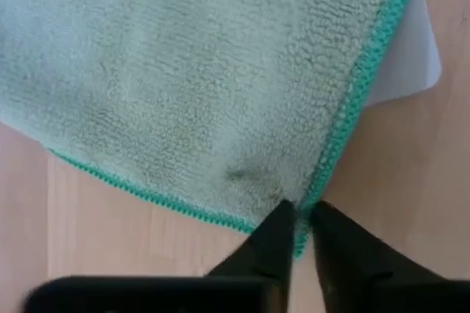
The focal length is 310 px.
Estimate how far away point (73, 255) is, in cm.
12.7
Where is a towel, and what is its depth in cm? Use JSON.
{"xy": [204, 93], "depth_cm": 10.8}
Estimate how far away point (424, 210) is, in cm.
9.8
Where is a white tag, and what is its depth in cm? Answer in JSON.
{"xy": [409, 69], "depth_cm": 9.2}
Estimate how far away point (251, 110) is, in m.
0.106
